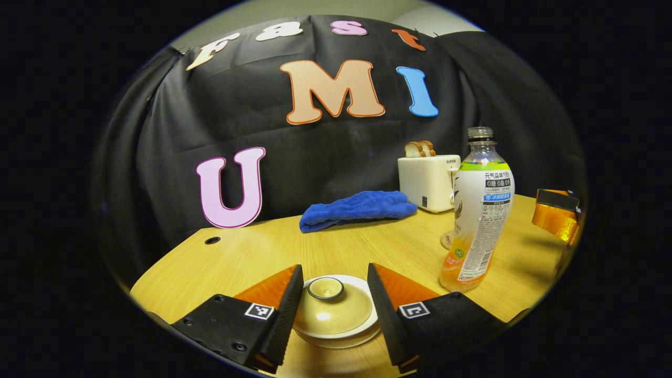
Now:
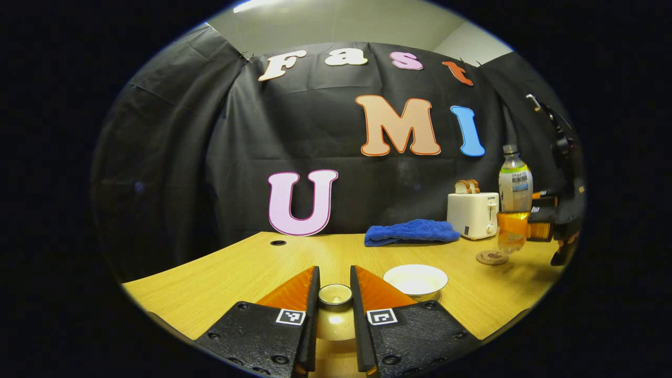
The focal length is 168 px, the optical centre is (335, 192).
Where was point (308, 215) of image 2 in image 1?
[240, 202]
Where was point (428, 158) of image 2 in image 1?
[370, 120]
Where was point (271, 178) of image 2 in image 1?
[198, 168]
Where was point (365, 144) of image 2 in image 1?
[292, 112]
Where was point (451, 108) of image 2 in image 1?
[397, 69]
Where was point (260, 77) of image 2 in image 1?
[188, 67]
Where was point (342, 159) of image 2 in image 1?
[269, 133]
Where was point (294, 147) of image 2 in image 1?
[218, 129]
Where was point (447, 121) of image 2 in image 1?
[392, 81]
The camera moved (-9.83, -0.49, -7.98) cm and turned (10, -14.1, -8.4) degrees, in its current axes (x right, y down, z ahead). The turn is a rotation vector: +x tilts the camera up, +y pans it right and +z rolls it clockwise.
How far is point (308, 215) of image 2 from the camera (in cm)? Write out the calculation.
Same point in image 1: (240, 202)
Lens distortion: too large to triangulate
Depth by eye ≈ 68.7 cm
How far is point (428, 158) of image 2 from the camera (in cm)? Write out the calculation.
Same point in image 1: (370, 120)
Lens distortion: too large to triangulate
Depth by eye ≈ 63.3 cm
